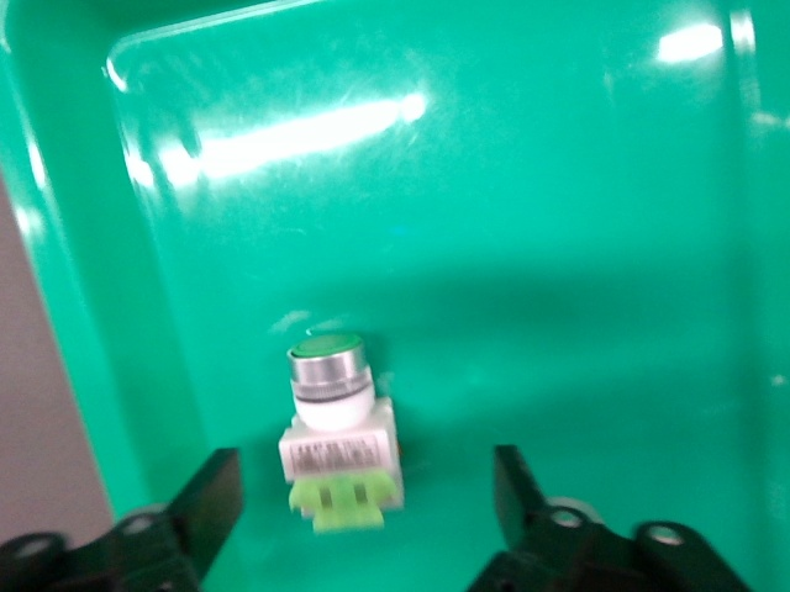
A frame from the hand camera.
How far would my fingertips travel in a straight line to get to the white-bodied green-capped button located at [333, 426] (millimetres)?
23 millimetres

